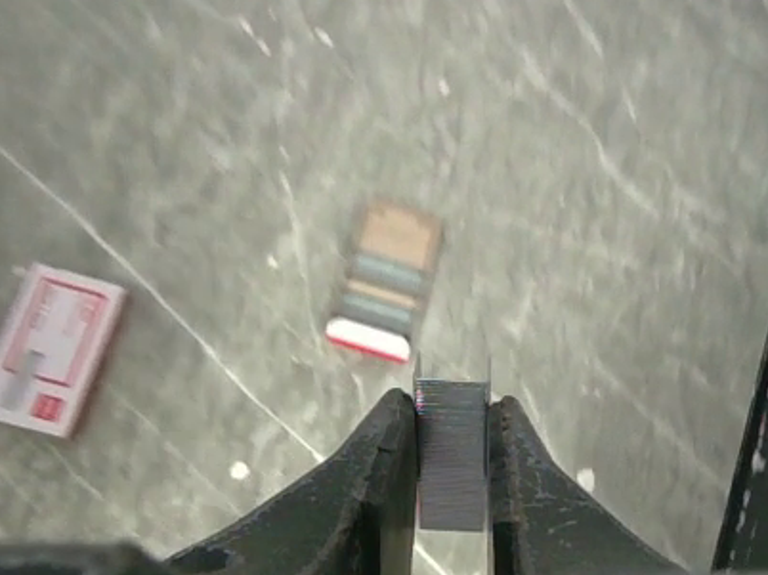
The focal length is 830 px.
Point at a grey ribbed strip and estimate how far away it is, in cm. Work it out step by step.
Position in the image: (453, 472)
Edge pixels: (450, 381), (450, 532)
Size in pixels = 532 - 381 = 151 px
Actual size: about 2.4 cm
Distance = focal length * actual size / size in pixels = 830 * 2.4 / 151 = 13.2 cm
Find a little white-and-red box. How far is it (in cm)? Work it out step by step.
Position in the image: (46, 352)
Edge pixels: (18, 426), (79, 274)
Size in pixels = sqrt((79 - 18)^2 + (426 - 274)^2) = 164 px
Actual size: about 6.8 cm
Distance = focal length * actual size / size in pixels = 830 * 6.8 / 164 = 34.4 cm
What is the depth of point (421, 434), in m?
0.14
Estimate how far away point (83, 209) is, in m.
0.38
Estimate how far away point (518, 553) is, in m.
0.08
